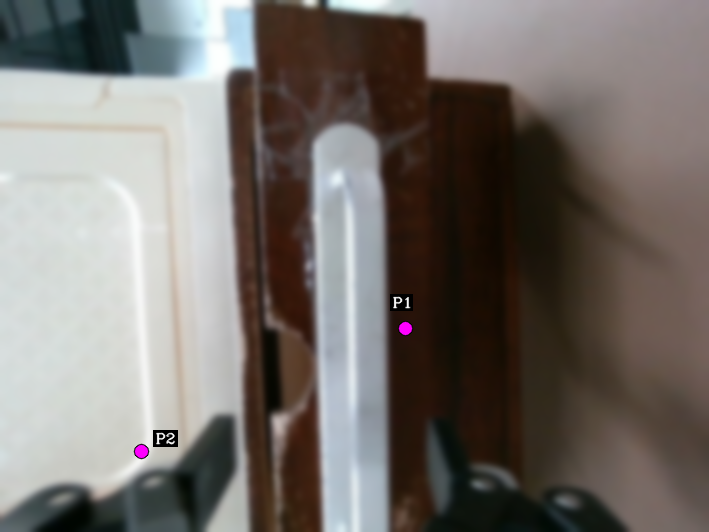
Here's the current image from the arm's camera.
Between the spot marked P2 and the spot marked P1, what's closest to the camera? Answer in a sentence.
Comparing the spot marked P2 with the spot marked P1, the nearer to the camera is the spot marked P1.

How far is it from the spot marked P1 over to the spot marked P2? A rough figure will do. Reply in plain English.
Straight-line distance, the spot marked P1 to the spot marked P2: 0.21m.

